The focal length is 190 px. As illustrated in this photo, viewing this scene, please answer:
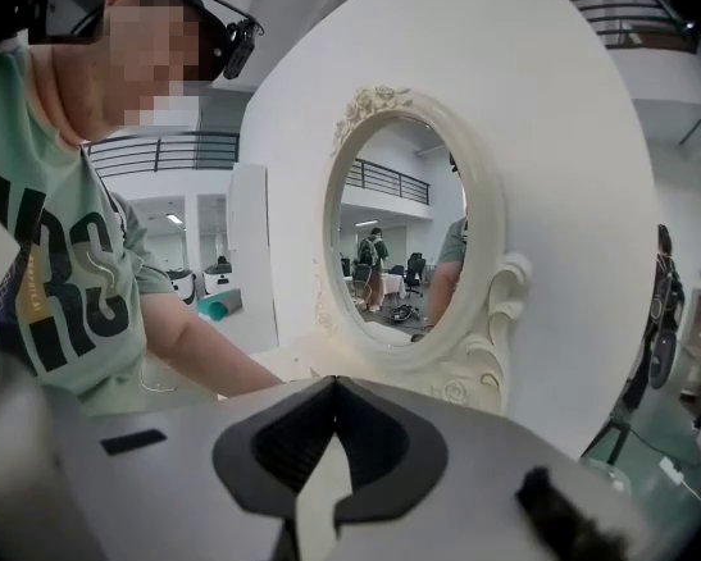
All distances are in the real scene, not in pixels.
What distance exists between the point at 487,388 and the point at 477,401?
3.4cm

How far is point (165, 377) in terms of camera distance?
150.3 centimetres

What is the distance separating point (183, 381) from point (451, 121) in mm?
2628

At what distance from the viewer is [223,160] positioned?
113.69 inches

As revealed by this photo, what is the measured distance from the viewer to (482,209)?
25.8 cm

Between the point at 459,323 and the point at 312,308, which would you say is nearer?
the point at 459,323

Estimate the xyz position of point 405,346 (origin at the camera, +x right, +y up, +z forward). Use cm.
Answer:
(12.9, -15.3, 43.5)

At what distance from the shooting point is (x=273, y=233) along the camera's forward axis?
1334 millimetres

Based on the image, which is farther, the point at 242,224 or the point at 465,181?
the point at 242,224

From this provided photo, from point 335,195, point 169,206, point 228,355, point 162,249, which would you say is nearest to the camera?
point 228,355

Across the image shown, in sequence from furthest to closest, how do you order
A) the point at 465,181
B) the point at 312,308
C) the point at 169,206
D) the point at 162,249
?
the point at 162,249 → the point at 169,206 → the point at 312,308 → the point at 465,181

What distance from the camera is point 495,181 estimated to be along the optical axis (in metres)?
0.25

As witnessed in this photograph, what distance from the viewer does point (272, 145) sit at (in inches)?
48.36

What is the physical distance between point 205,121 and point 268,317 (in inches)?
163.37

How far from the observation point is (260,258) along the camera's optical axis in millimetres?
1470

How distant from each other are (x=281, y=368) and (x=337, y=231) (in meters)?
0.57

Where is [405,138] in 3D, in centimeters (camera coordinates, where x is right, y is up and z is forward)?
(13.1, 32.6, 38.6)

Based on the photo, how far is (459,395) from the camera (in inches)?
12.19

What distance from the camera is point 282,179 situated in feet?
3.55

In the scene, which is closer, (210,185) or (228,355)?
(228,355)

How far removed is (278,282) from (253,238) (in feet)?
1.41

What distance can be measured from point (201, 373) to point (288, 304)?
94.0 cm

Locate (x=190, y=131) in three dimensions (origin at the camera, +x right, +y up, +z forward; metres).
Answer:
(-2.924, 2.807, 2.388)
